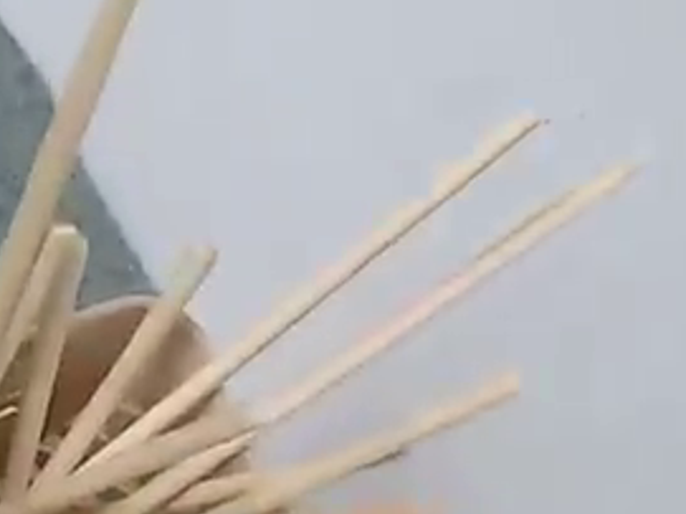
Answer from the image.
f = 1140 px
When the spot at pixel (272, 112) and the spot at pixel (107, 406) are compared by distance to the camera, the closer is the spot at pixel (107, 406).
From the viewpoint of this photo, the spot at pixel (117, 249) is 18 inches away.
Looking through the camera, the spot at pixel (244, 451) is about 10 inches away.
The spot at pixel (46, 67) appears at a camera distance of 19 inches.
The actual distance between the spot at pixel (107, 406) and the spot at pixel (46, 67) is close to 11 inches.
The spot at pixel (431, 34) is at a depth of 15 inches.
In camera coordinates, the spot at pixel (520, 145) has a depth of 15 inches.
Measured point to point, the spot at pixel (272, 112) and the spot at pixel (520, 145) are 4 inches apart.
